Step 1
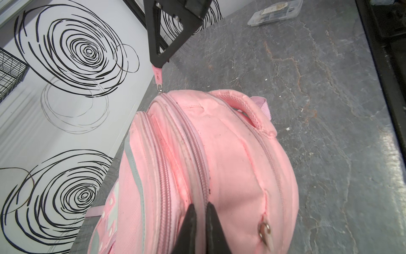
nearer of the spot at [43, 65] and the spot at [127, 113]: spot at [43, 65]
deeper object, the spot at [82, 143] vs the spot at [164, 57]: spot at [82, 143]
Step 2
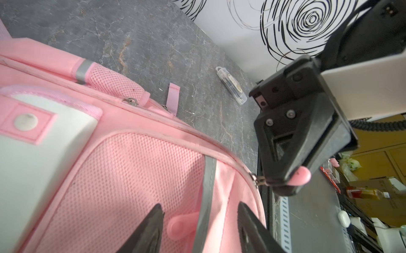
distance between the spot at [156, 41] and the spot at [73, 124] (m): 0.313
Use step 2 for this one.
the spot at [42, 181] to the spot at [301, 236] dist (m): 0.526
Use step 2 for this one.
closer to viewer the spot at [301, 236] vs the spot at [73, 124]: spot at [73, 124]
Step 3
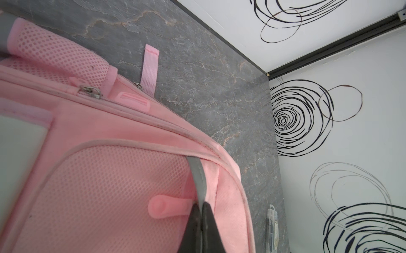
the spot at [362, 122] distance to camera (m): 0.465
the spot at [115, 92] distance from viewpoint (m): 0.171
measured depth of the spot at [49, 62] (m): 0.131
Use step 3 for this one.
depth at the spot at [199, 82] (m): 0.341
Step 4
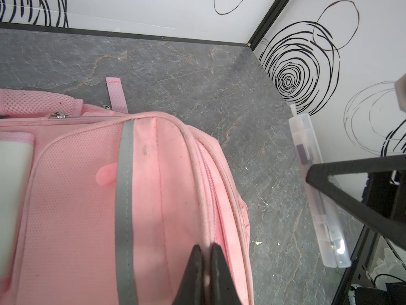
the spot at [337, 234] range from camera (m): 0.142
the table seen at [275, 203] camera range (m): 0.397
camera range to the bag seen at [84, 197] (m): 0.141
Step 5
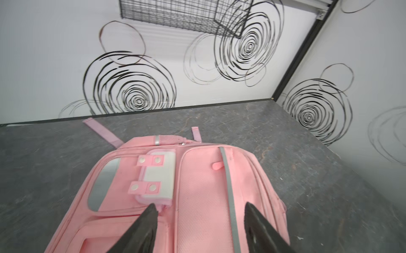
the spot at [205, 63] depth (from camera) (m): 0.575
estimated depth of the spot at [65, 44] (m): 0.385
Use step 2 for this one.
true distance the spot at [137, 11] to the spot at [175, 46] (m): 0.120
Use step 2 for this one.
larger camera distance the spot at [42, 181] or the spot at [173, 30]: spot at [173, 30]
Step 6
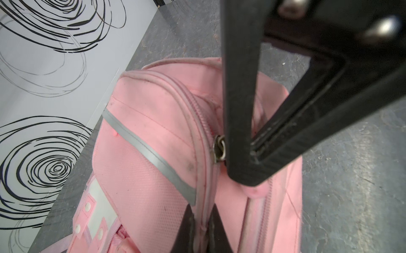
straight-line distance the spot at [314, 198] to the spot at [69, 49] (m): 0.703
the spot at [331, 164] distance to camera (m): 0.188
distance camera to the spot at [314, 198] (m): 0.183
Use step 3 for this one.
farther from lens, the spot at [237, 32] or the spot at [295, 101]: spot at [295, 101]
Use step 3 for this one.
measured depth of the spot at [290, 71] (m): 0.638
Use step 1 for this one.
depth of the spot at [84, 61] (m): 0.539
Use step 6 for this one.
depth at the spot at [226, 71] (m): 0.046
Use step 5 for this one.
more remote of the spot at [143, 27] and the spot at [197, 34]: spot at [197, 34]
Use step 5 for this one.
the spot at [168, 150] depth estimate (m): 0.340
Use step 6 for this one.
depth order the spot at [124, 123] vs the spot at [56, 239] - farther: spot at [56, 239]
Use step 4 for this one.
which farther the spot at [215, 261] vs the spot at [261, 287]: spot at [261, 287]
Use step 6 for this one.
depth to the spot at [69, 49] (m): 0.448
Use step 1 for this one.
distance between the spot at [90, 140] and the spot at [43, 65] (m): 0.263
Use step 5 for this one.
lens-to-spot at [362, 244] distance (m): 0.366
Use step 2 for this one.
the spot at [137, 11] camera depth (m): 0.369
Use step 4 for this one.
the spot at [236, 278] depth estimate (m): 0.134
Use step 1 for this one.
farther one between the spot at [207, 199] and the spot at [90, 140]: spot at [90, 140]
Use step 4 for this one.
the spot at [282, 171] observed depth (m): 0.456
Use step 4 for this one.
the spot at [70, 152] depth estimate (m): 0.153
